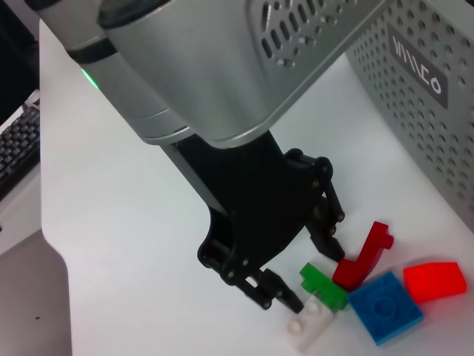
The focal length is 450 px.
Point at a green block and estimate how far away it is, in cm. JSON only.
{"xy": [324, 285], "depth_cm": 28.0}
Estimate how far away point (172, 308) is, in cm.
31.9
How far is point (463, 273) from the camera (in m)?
0.268
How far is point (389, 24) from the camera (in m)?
0.243
